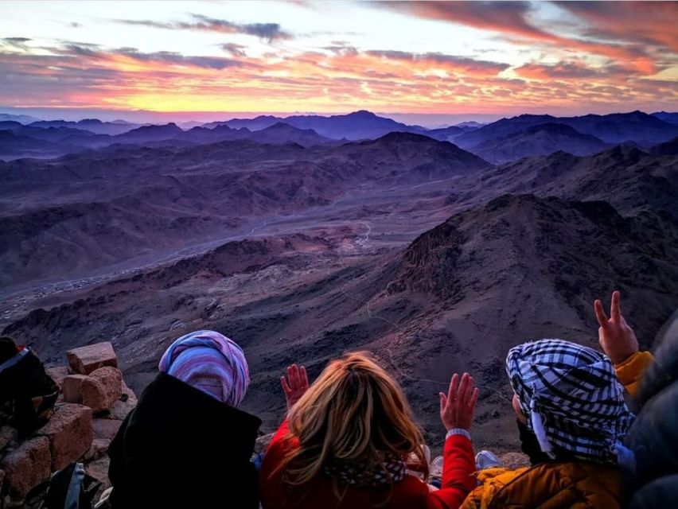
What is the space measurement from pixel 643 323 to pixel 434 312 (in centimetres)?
477

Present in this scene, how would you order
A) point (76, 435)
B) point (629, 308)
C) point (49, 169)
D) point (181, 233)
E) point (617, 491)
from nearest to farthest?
1. point (617, 491)
2. point (76, 435)
3. point (629, 308)
4. point (181, 233)
5. point (49, 169)

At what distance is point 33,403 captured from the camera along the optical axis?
3.70 meters

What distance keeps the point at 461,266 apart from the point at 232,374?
37.7 ft

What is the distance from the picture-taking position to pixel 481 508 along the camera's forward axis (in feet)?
6.48

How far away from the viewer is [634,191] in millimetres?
26047

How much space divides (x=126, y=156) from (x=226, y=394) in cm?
8233

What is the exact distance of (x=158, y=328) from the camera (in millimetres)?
18359

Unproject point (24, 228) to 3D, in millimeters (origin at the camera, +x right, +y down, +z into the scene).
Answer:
(-22794, -1873, 37625)

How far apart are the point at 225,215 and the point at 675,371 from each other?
4797cm

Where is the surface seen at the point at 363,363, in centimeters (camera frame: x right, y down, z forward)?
(9, 40, 192)

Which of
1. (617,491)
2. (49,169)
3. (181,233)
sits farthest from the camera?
(49,169)

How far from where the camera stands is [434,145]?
7506cm

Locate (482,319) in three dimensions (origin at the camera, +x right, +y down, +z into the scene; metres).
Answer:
(2.88, 1.30, 10.43)

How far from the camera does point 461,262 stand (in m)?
13.2

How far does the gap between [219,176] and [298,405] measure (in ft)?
189

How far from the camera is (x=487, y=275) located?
12.2 m

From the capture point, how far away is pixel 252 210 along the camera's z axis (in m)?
49.2

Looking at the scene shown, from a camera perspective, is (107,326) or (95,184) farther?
(95,184)

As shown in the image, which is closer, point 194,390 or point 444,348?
point 194,390

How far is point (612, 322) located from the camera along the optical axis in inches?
94.2

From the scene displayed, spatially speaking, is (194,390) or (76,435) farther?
(76,435)

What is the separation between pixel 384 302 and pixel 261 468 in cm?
1148
